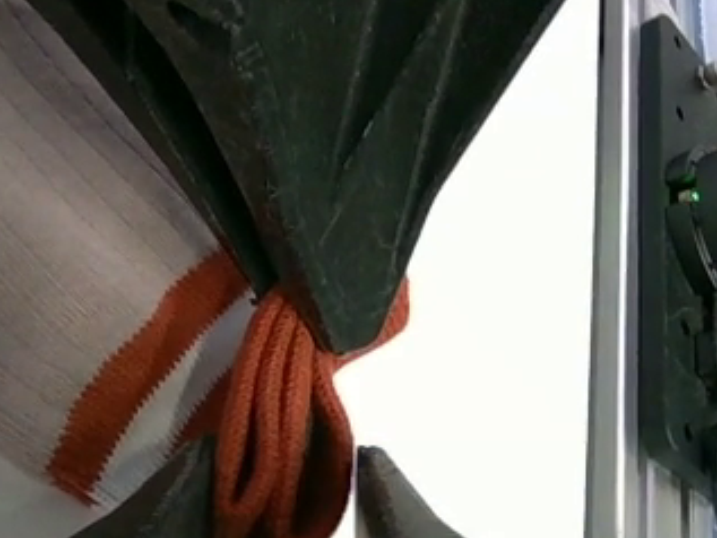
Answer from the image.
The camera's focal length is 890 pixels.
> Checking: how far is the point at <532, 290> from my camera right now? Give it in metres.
0.269 metres
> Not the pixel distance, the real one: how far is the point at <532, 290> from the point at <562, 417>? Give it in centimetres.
3.9 centimetres
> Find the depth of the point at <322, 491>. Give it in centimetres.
14.7 centimetres
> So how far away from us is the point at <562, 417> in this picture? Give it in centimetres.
26.1 centimetres
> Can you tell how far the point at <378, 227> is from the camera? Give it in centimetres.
13.8 centimetres
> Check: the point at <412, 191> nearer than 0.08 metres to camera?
no
